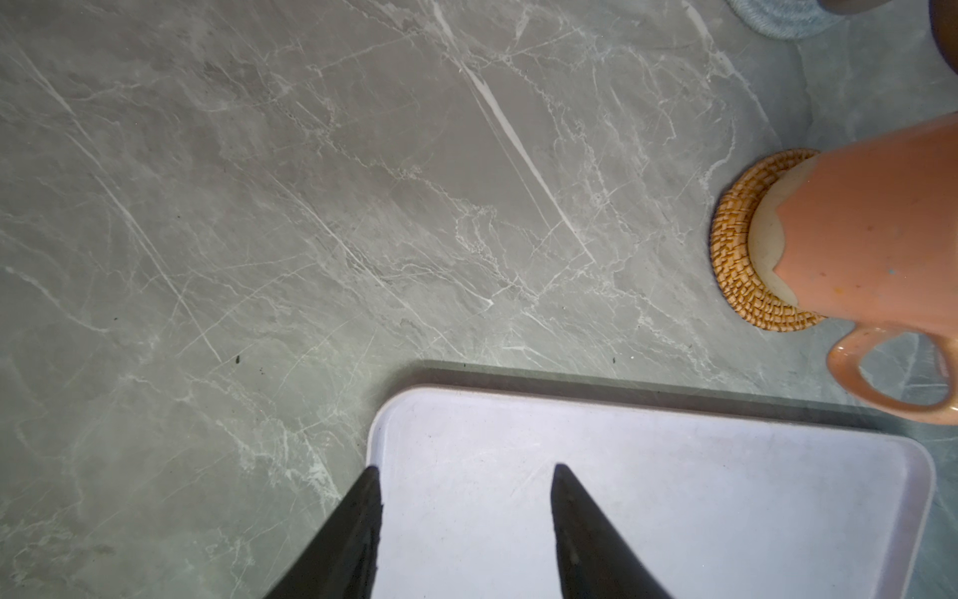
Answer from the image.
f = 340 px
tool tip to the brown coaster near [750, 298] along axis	12.8 centimeters
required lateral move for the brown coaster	Right
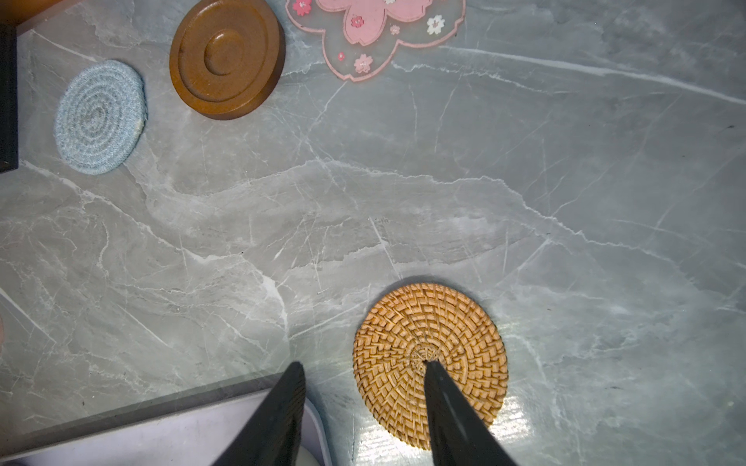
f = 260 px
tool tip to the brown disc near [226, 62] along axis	21.1 centimeters
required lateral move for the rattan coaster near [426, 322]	Right
